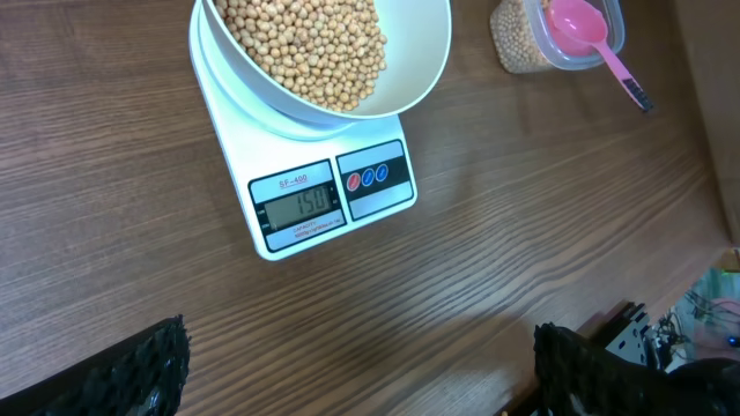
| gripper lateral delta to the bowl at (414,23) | 3.3 cm to the right |
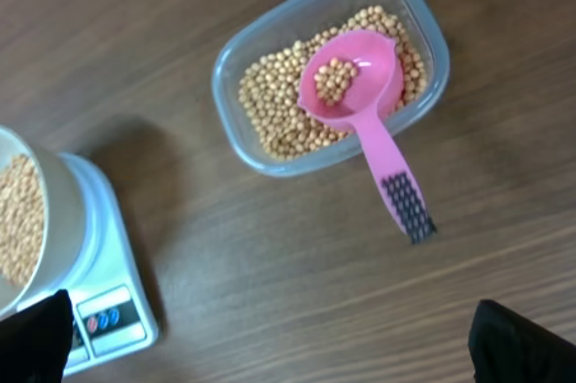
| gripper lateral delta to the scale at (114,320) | 15.3 cm to the left |
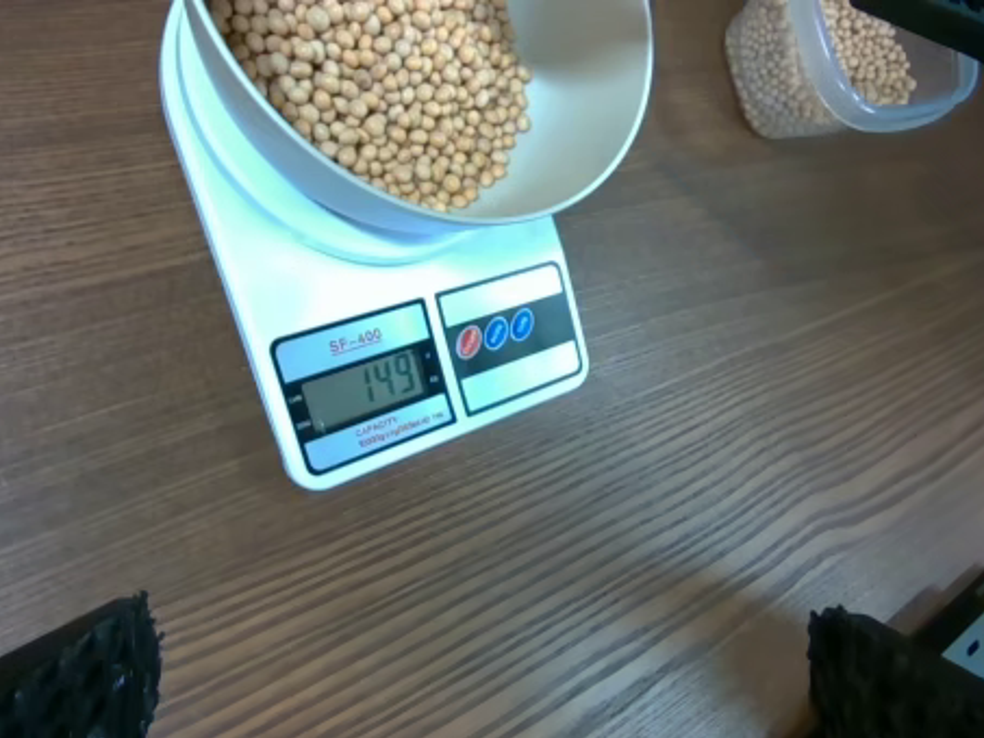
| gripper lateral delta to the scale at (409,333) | 3.8 cm to the left |
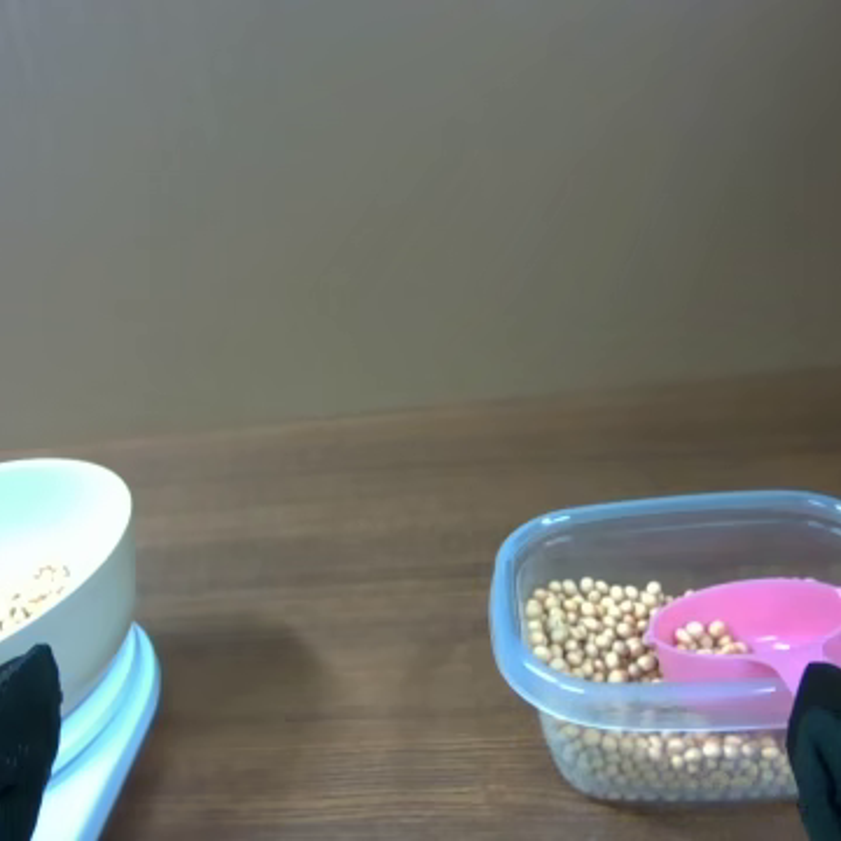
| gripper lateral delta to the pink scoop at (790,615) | 14.4 cm to the right |
